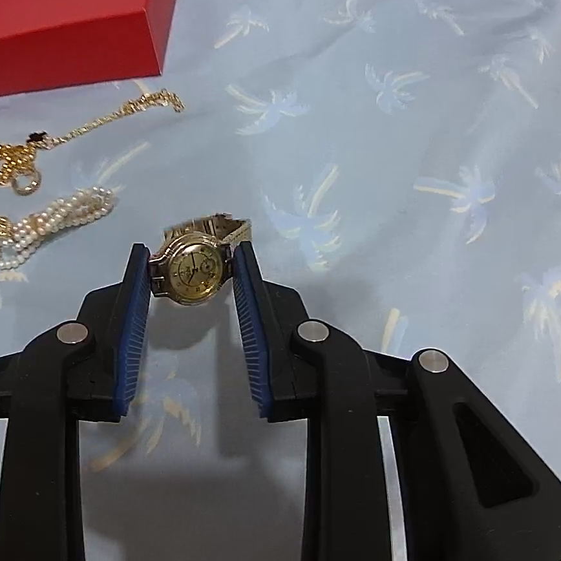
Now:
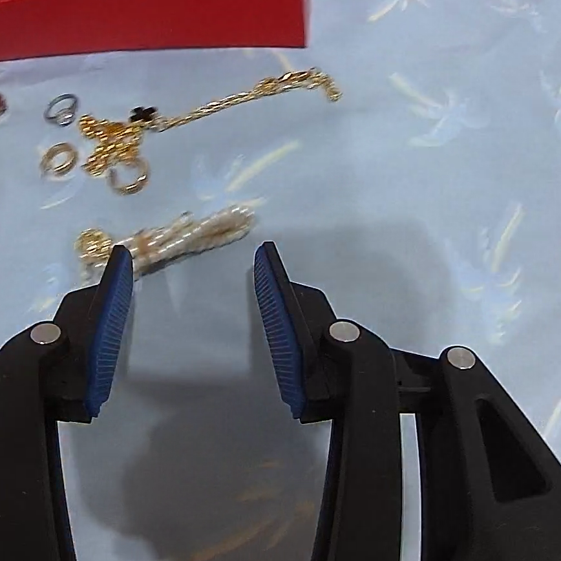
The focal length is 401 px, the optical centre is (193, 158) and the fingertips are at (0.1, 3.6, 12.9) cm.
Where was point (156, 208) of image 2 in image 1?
[46, 201]
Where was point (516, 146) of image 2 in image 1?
[334, 123]
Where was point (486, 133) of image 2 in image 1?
[305, 118]
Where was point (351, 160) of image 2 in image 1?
[188, 151]
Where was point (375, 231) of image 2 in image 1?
[204, 196]
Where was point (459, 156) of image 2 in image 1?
[280, 137]
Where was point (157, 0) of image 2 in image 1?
[42, 52]
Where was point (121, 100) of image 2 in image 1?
[19, 129]
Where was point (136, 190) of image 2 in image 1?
[31, 191]
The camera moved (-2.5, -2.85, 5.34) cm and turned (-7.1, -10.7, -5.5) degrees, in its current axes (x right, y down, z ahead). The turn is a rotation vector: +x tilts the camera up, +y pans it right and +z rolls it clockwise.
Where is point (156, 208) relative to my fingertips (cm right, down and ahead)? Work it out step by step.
In image 1: (46, 201)
Lens distortion: small
With the camera's turn undone = (46, 201) rotated by (7.1, 10.7, 5.5) degrees = (126, 140)
Parallax in y = 140 − 208 = -68 px
Pixels from centre = 140 − 158 = -18 px
Depth = (focal length × move down − pixels from centre × move ahead) / parallax = (401 × (-2.85) − (-18) × 5.34) / (-68) = (-1142.85 − (-96.12)) / (-68) = -1046.73 / (-68) = 15.4 cm
Right of the camera = (x − centre x) × depth / focal length = (156 − 193) × 15.4 / 401 = -1.4 cm
Down from the camera = (y − centre y) × depth / focal length = (208 − 158) × 15.4 / 401 = 1.9 cm
From the fingertips = (right, down, depth) − fingertips = (-1.4, 1.9, 15.4) − (0.1, 3.6, 12.9) = (-1.5, -1.7, 2.5) cm
Would closing now pinch that exact spot? no
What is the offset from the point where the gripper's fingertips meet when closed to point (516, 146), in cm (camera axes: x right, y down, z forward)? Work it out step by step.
In image 1: (334, 123)
Lens distortion: too large to triangulate
Estimated depth ≈ 13.2 cm
Right of the camera ≈ 14.1 cm
Down from the camera ≈ -0.5 cm
From the fingertips = (right, down, depth) − fingertips = (14.1, -0.5, 13.2) − (0.1, 3.6, 12.9) = (14.0, -4.1, 0.3) cm
Would closing now pinch that exact spot? no
